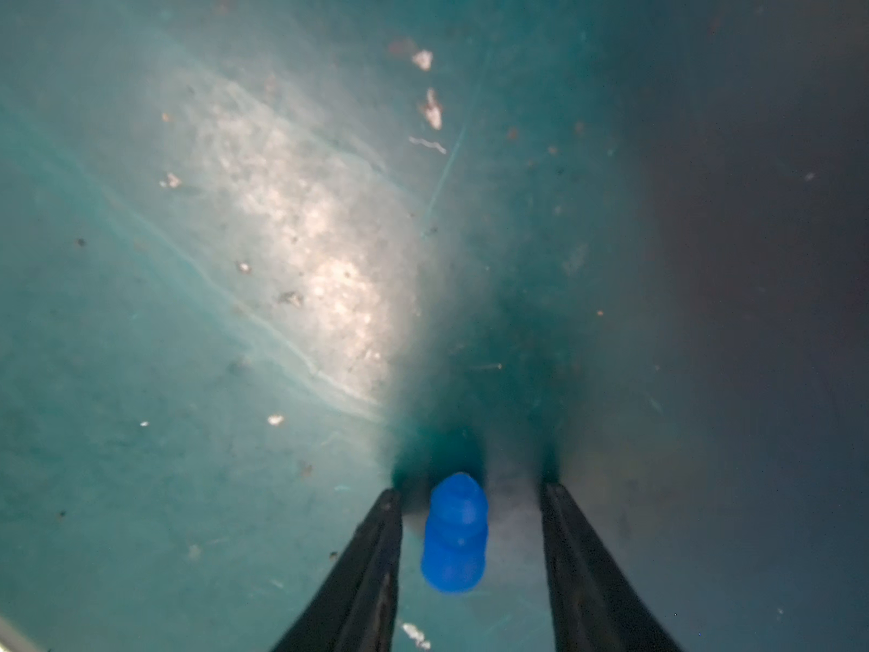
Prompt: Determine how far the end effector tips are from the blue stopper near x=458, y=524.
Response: About 1.0 centimetres

